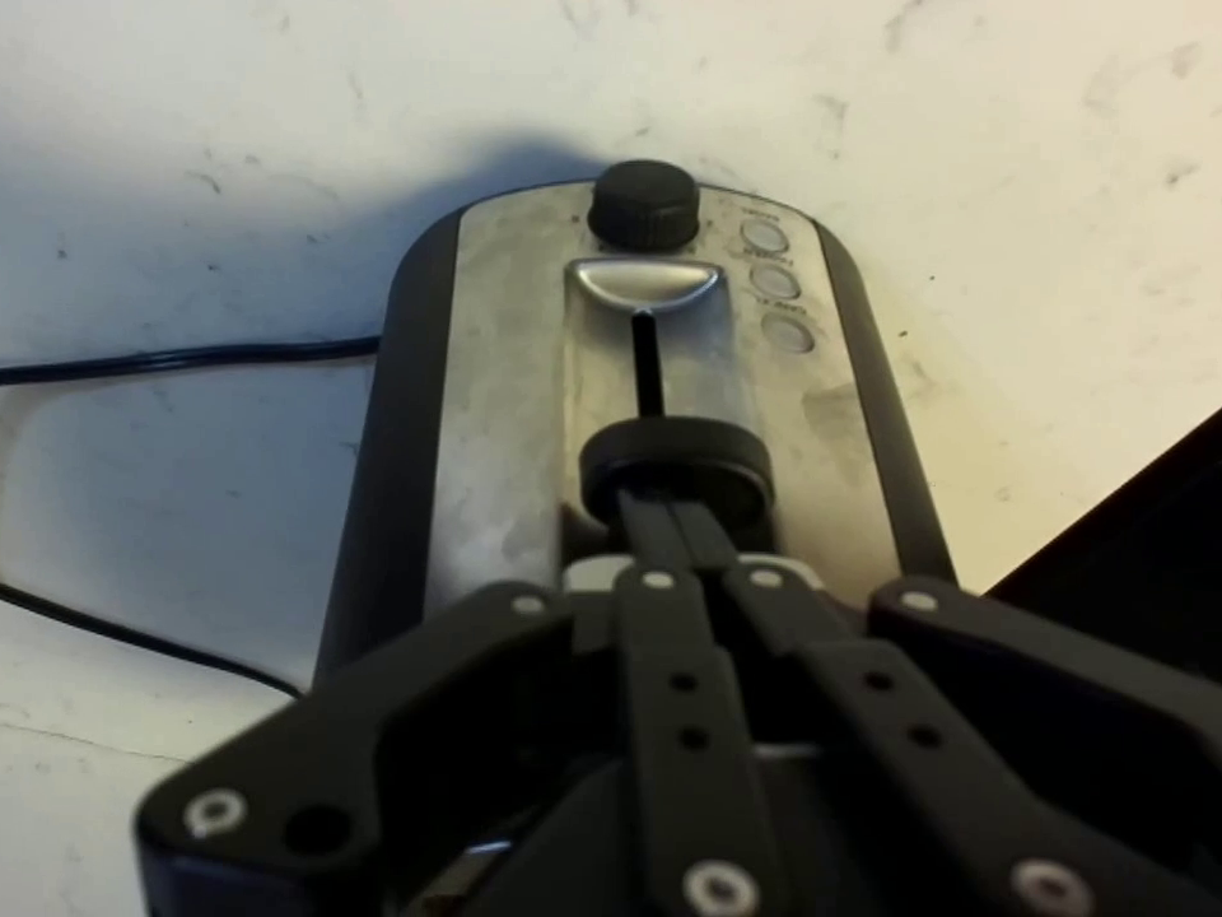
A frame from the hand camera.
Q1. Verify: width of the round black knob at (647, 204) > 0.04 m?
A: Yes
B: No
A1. B

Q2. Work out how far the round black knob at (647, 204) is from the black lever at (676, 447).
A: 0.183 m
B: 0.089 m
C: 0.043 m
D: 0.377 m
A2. B

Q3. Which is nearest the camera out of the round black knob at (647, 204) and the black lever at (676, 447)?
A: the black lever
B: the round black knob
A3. A

